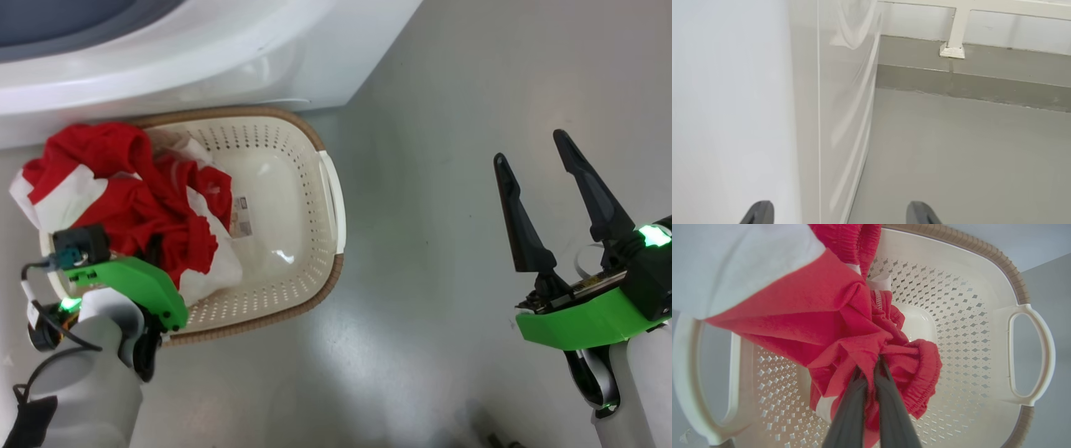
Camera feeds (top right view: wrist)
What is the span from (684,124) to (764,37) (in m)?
0.096

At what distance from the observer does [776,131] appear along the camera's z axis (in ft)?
0.728

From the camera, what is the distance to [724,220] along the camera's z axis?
280 millimetres

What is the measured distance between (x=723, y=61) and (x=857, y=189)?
1.684 ft

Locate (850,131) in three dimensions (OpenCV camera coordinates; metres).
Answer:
(-0.030, 0.027, 0.455)

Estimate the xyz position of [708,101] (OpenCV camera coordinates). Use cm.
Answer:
(-10.9, -0.8, 21.8)

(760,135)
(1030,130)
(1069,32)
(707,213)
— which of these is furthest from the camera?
(1069,32)

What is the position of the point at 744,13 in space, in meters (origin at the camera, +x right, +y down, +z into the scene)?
(-0.069, -0.053, 0.187)

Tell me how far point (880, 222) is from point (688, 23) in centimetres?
50.2

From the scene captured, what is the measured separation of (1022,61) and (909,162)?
60.1cm

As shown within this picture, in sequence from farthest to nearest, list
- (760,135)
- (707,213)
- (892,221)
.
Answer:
(892,221), (707,213), (760,135)

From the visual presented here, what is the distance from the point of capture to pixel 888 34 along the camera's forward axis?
4.111 feet

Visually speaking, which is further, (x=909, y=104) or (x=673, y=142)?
(x=909, y=104)

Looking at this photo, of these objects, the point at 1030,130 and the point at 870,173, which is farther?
the point at 1030,130

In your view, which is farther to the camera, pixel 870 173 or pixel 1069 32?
pixel 1069 32

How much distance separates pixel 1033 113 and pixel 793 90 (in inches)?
38.25

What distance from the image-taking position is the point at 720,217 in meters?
0.279

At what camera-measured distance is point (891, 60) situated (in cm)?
109.8

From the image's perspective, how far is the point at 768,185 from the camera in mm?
248

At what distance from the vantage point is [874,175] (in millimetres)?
726

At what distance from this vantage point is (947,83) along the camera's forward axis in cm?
106.5

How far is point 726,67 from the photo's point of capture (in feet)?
0.670

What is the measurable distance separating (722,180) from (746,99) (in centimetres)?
8.3
